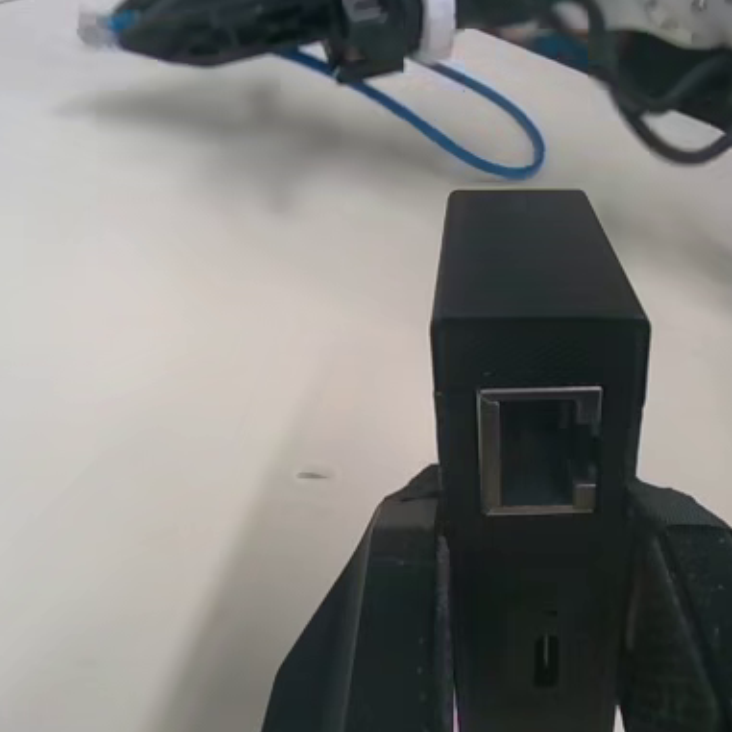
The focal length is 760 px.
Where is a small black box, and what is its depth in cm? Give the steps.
Pixel: (538, 327)
Endpoints: (440, 466), (634, 466)
Size in the image = 634 − 440 = 194 px
Actual size ≈ 2.0 cm
Depth = focal length × actual size ÷ size in the image = 760 × 2.0 ÷ 194 = 7.8 cm
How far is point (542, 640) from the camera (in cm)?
8.6
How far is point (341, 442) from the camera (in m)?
0.206
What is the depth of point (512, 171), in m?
0.376
